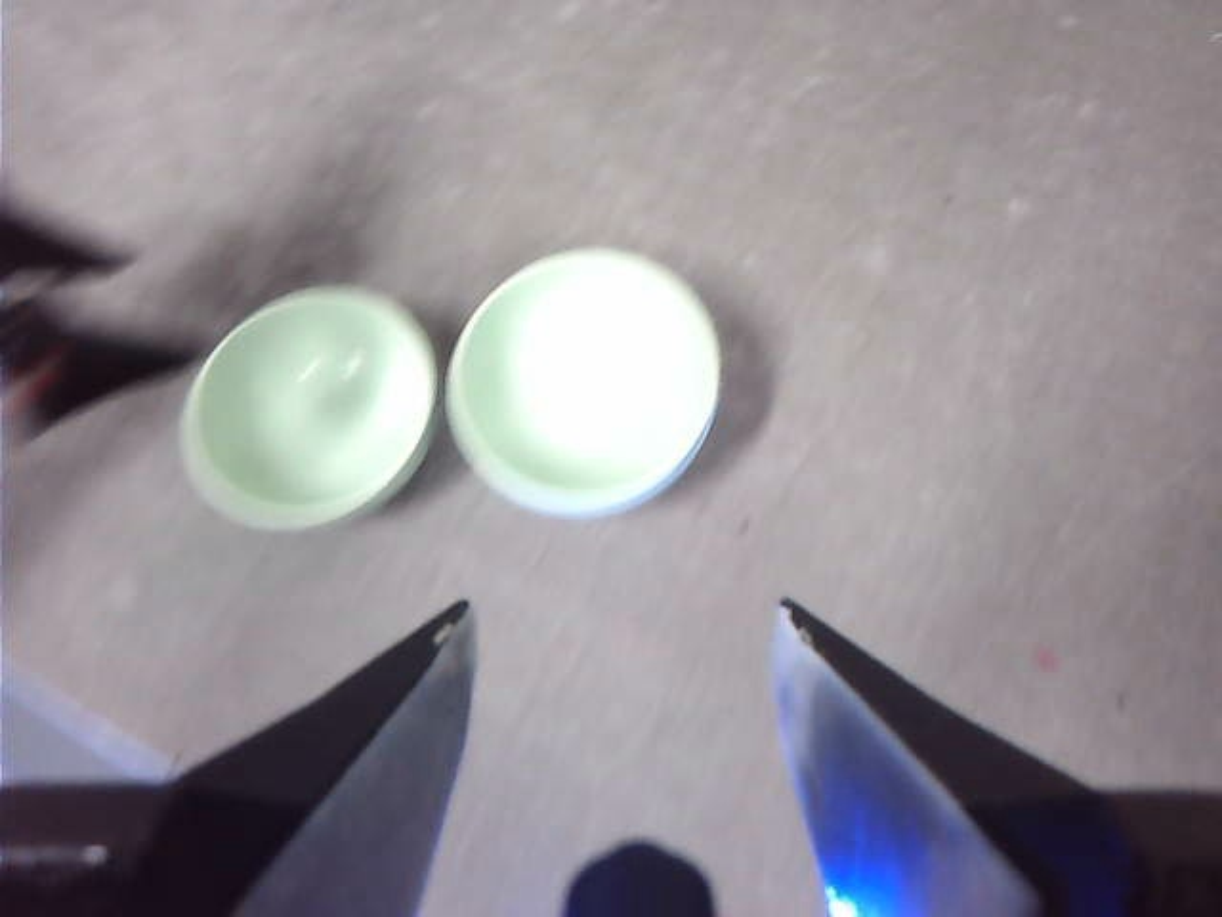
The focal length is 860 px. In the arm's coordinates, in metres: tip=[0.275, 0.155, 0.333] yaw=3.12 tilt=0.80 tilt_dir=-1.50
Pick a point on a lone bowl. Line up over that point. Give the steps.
Lone bowl: at (308, 405)
Going straight down, the gripper lands at: (676, 775)
Error right in the image ≈ -0.218 m
Error up in the image ≈ 0.207 m
Image right, in the arm's axes = (cos(yaw), sin(yaw)) = (cos(3.12), sin(3.12)) = (-1.000, 0.022)
Image up, in the arm's axes = (-sin(yaw), cos(yaw)) = (-0.022, -1.000)
Move = error right * image right + error up * image up = -0.218 * (-1.000, 0.022) + 0.207 * (-0.022, -1.000) = (0.213, -0.212) m
Target = tip + move = (0.275, 0.155) + (0.213, -0.212) = (0.488, -0.057) m
Length of the move = sqrt(0.213^2 + (-0.212)^2) = 0.301 m
Already lined up (within 0.02 m)? 0.301 >= 0.02, so no
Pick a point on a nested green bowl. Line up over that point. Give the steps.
Nested green bowl: at (583, 379)
Going straight down, the gripper lands at: (676, 775)
Error right in the image ≈ -0.051 m
Error up in the image ≈ 0.215 m
Image right, in the arm's axes = (cos(yaw), sin(yaw)) = (cos(3.12), sin(3.12)) = (-1.000, 0.022)
Image up, in the arm's axes = (-sin(yaw), cos(yaw)) = (-0.022, -1.000)
Move = error right * image right + error up * image up = -0.051 * (-1.000, 0.022) + 0.215 * (-0.022, -1.000) = (0.046, -0.216) m
Target = tip + move = (0.275, 0.155) + (0.046, -0.216) = (0.321, -0.061) m
Length of the move = sqrt(0.046^2 + (-0.216)^2) = 0.221 m
Already lined up (within 0.02 m)? 0.221 >= 0.02, so no
